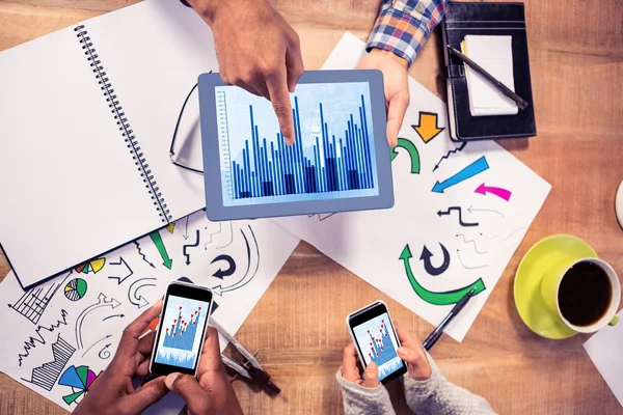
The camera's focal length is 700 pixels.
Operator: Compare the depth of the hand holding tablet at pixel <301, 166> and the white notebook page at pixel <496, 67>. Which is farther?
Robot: white notebook page
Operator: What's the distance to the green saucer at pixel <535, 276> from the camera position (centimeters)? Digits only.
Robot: 100.7
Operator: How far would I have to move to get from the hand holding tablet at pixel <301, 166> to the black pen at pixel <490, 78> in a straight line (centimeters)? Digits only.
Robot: 31.8
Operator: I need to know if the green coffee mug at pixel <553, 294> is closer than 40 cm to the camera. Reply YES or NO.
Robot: NO
